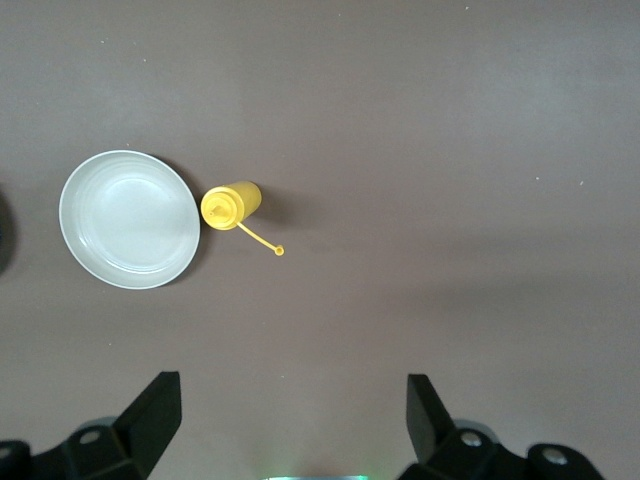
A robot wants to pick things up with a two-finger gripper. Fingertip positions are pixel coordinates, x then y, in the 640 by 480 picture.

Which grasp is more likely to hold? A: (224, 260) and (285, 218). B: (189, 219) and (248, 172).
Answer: B

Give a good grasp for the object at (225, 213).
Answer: [[200, 213], [254, 203]]

